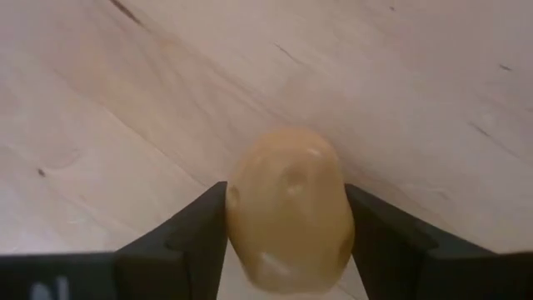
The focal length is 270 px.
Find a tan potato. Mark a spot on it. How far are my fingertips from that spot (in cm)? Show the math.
Where the fingertips would meet: at (292, 193), depth ≈ 10.9 cm
Tan potato: at (289, 217), depth ≈ 7.6 cm
Ahead = object depth − fingertip depth = 7.6 − 10.9 = -3.3 cm
Right of the fingertips ≈ -0.4 cm
Down from the fingertips ≈ 0.1 cm
Distance = √(ahead² + right² + down²) = √((-3.3)² + (-0.4)² + 0.1²) = 3.3 cm
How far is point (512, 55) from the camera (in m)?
0.097
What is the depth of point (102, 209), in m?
0.126
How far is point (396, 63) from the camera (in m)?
0.103
